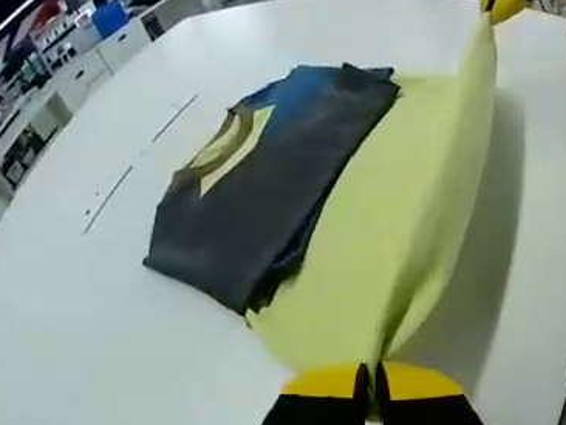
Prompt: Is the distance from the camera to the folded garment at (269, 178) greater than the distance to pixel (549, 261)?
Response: Yes.

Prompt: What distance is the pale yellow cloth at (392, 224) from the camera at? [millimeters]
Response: 250

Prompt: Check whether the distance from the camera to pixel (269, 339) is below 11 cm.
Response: No.

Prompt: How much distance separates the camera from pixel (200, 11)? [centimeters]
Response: 260.8

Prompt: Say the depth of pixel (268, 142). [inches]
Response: 14.3

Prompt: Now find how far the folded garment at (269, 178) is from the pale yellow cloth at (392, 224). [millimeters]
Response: 132

